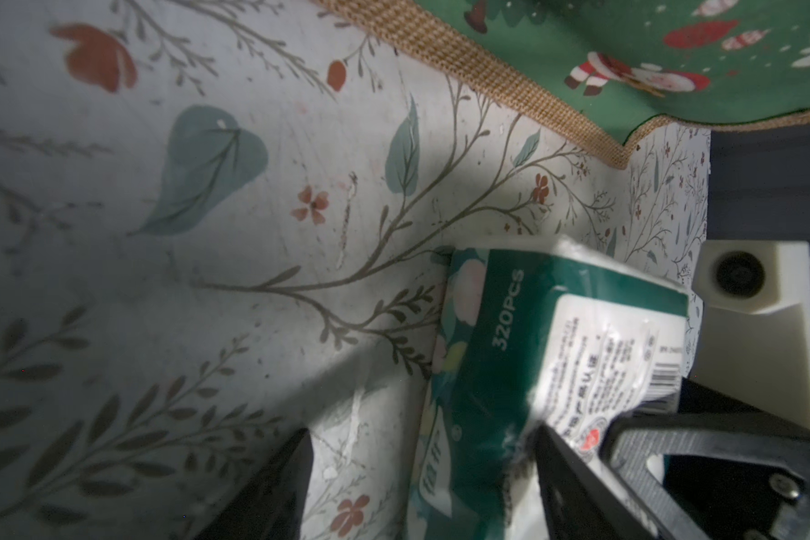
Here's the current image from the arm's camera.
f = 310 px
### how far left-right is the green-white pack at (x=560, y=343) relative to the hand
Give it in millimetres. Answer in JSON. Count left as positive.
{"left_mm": -40}

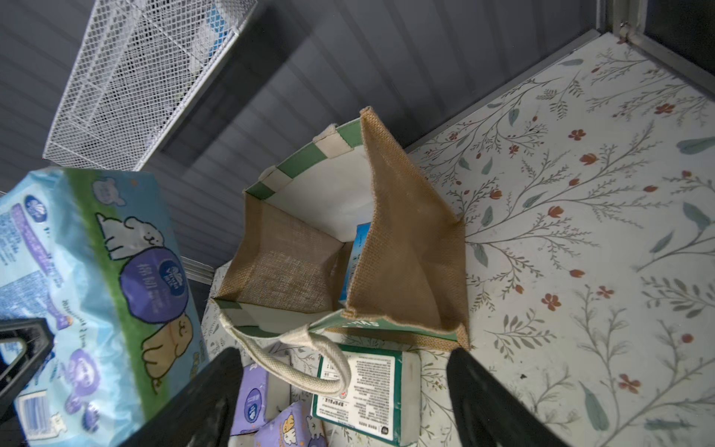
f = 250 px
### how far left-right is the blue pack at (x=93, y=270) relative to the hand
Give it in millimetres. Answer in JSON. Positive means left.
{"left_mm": 125}

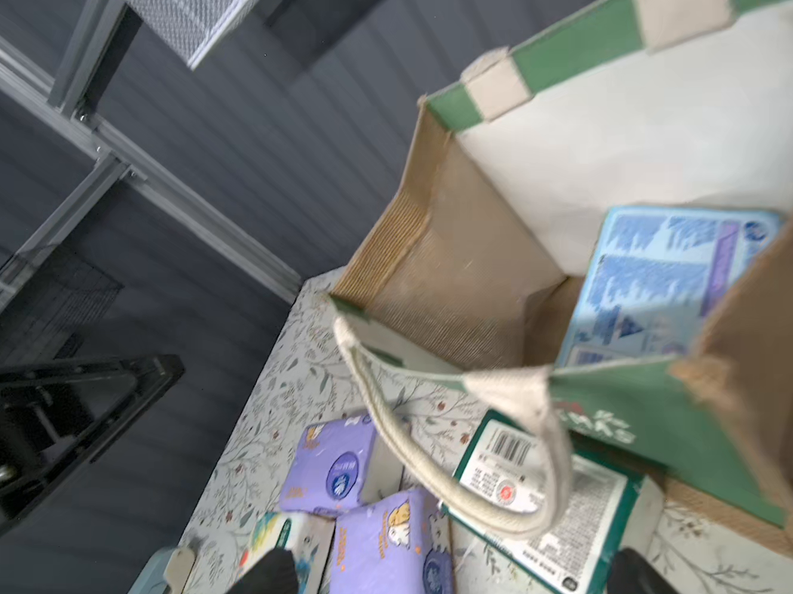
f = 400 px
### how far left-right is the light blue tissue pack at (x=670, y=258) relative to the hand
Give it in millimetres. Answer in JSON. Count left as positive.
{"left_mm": -126}

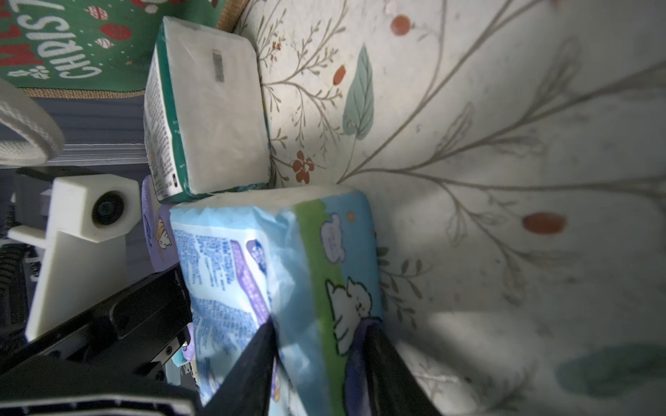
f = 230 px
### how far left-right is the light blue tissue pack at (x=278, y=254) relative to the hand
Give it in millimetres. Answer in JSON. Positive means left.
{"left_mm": 14}

